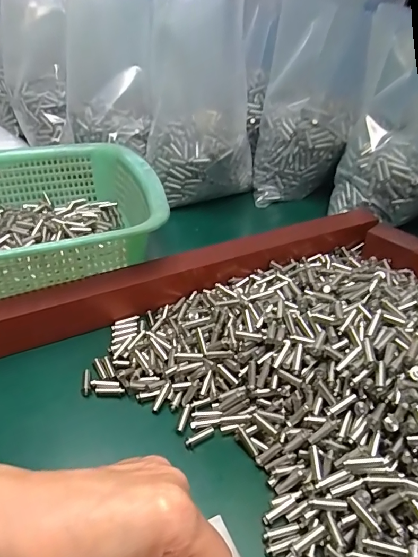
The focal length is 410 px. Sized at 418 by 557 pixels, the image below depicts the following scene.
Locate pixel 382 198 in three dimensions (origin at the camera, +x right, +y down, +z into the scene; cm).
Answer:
(18.3, -8.5, 44.2)

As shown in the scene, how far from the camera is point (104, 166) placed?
484mm

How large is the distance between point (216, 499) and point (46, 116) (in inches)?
21.91

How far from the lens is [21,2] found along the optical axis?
57.7 centimetres

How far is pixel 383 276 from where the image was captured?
339 millimetres

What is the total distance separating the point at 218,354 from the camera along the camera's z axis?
0.973ft

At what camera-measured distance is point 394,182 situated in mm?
427

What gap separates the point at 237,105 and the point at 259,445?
37.6cm

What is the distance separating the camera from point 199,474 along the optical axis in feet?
0.842

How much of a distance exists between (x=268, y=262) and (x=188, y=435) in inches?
7.33

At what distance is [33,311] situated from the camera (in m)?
0.310

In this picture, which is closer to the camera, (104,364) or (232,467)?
(232,467)

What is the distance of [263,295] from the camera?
0.327m

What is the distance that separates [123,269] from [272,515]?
0.220 metres

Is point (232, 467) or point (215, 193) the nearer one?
point (232, 467)

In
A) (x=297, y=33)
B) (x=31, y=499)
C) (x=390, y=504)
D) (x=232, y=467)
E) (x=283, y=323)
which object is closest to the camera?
(x=31, y=499)

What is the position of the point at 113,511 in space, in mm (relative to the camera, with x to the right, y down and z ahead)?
(-39, 96, 166)

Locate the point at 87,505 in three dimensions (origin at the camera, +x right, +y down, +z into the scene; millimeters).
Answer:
(-51, 95, 167)

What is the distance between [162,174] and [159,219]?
17.3 cm

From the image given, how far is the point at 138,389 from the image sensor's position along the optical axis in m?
0.294

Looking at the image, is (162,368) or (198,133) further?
(198,133)

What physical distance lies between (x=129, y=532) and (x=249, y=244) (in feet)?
0.880

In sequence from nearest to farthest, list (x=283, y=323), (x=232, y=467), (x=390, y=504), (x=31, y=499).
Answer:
(x=31, y=499), (x=390, y=504), (x=232, y=467), (x=283, y=323)
